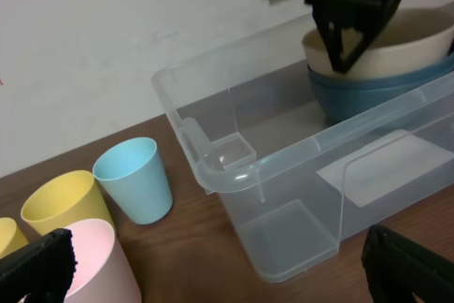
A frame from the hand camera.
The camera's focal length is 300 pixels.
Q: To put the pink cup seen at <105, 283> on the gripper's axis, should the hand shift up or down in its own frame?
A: down
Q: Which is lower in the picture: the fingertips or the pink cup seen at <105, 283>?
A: the pink cup seen at <105, 283>
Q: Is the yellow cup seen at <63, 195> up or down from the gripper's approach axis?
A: down
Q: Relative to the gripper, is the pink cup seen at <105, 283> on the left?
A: yep
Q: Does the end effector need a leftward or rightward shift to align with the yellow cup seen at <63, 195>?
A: left
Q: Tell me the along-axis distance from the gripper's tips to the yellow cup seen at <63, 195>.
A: 21 cm
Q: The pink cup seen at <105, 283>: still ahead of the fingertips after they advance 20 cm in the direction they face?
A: nope
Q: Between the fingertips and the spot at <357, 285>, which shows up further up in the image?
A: the fingertips
